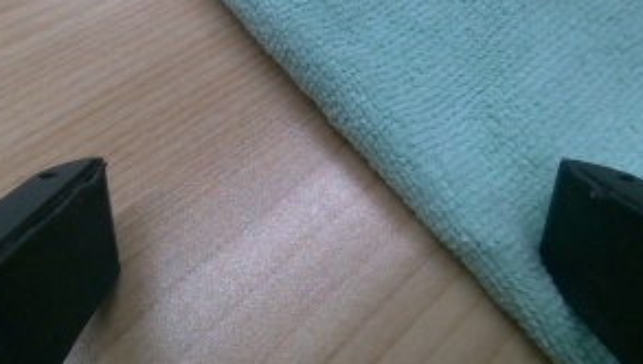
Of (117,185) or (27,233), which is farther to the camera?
(117,185)

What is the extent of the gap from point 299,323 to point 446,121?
2.03 inches

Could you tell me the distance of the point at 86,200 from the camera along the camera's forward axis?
0.077 metres

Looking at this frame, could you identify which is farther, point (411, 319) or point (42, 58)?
point (42, 58)

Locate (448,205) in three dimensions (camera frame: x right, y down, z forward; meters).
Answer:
(0.025, 0.005, 0.094)

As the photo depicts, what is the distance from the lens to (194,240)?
99 mm

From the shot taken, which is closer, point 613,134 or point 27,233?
point 27,233

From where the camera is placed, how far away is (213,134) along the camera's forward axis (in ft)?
0.360

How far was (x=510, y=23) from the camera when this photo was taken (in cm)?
11.6

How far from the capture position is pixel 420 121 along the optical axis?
0.331 feet

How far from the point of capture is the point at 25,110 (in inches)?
4.30

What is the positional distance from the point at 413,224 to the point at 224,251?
0.040m

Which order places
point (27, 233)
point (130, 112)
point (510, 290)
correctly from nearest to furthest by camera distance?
point (27, 233), point (510, 290), point (130, 112)

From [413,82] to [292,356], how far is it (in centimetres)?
6.2

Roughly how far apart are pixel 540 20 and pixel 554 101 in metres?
0.024

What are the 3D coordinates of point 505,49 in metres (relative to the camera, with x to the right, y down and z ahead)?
(0.042, -0.031, 0.112)

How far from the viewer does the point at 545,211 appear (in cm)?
9.5

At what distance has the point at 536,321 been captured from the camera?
8.7 cm

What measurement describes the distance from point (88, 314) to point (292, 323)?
0.123ft

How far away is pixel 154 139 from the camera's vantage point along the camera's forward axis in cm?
10.8

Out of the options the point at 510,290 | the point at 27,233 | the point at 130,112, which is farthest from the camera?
the point at 130,112

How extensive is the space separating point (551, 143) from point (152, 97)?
0.297 ft

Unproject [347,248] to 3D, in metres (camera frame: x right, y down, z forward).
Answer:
(0.005, 0.014, 0.101)
